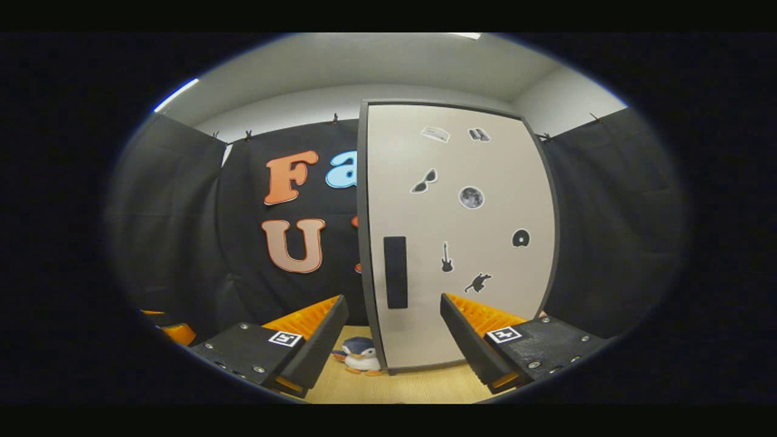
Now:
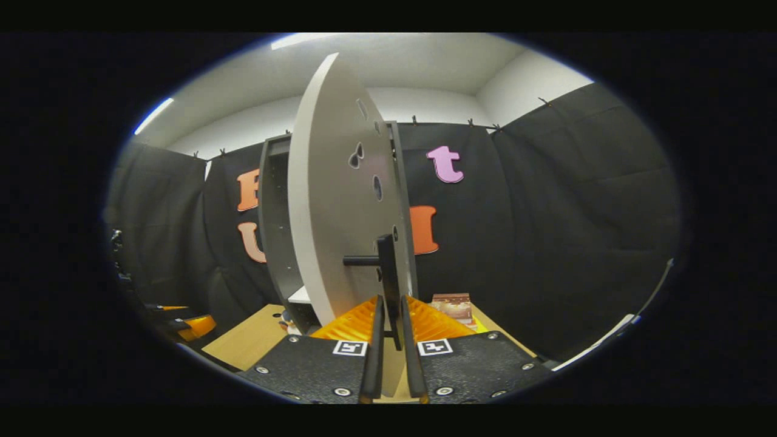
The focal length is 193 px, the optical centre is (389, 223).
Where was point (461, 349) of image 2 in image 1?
on the gripper
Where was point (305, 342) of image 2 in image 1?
on the gripper
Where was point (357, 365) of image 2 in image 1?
on the gripper
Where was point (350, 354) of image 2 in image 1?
on the gripper
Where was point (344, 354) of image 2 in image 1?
on the gripper
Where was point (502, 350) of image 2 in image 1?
on the gripper
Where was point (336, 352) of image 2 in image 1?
on the gripper
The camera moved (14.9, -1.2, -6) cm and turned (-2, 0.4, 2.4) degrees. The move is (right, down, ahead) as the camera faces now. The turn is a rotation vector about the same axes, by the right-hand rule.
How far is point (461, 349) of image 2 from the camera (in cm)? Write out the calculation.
Same point in image 1: it moves with the camera, so can't triangulate
Estimated depth ≈ 5.8 cm
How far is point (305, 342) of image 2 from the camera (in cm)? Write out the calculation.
Same point in image 1: it moves with the camera, so can't triangulate
Estimated depth ≈ 6.4 cm
